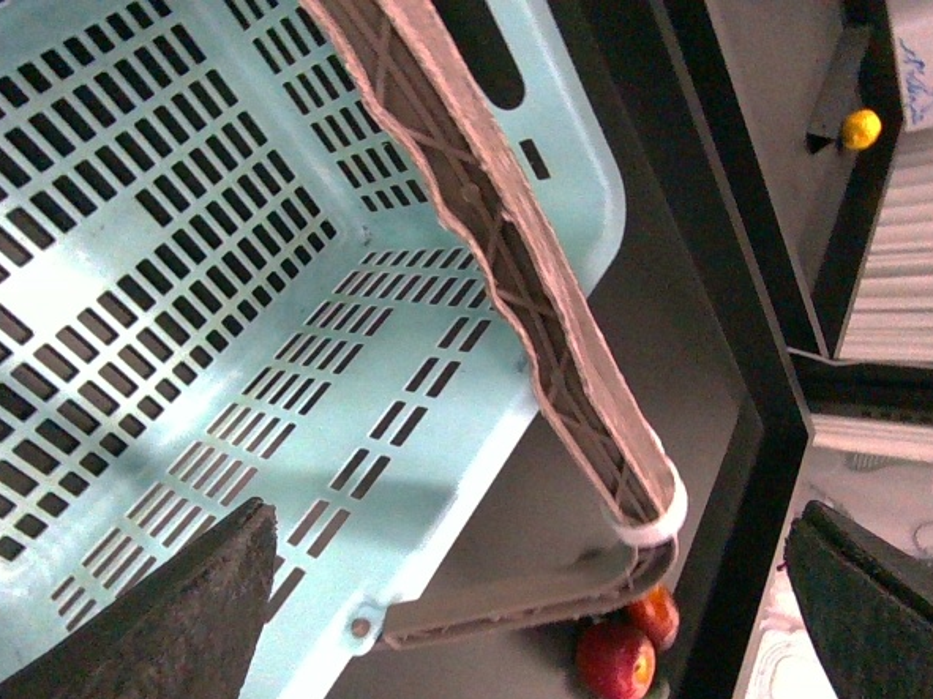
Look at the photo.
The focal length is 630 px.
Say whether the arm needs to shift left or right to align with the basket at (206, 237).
left

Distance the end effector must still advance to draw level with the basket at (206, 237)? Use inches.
roughly 11.8 in

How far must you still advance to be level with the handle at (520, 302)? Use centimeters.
roughly 4.5 cm

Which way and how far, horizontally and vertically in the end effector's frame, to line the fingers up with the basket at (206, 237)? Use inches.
left: 6.7 in; down: 1.7 in

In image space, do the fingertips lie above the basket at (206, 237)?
no

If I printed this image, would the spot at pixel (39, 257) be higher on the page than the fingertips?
yes

